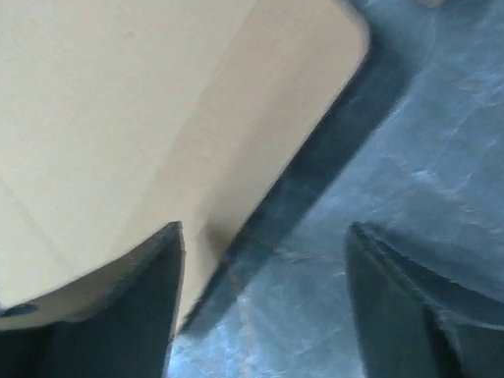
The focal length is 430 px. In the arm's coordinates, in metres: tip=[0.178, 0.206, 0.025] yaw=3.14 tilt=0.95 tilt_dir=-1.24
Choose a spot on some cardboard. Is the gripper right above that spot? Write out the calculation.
Cardboard: pixel (97, 87)
Where the gripper would land: (281, 225)
Error right in the image ≈ -0.096 m
Error up in the image ≈ 0.061 m
Image right, in the arm's axes = (cos(yaw), sin(yaw)) = (cos(3.14), sin(3.14)) = (-1.000, 0.002)
Image up, in the arm's axes = (-sin(yaw), cos(yaw)) = (-0.002, -1.000)
Move = error right · image right + error up · image up = -0.096 · (-1.000, 0.002) + 0.061 · (-0.002, -1.000) = (0.096, -0.061) m
Goal = tip + move = (0.178, 0.206) + (0.096, -0.061) = (0.274, 0.145) m
Distance to move = √(0.096² + (-0.061)²) = 0.114 m
Lined up (within 0.02 m)? 0.114 ≥ 0.02, so no
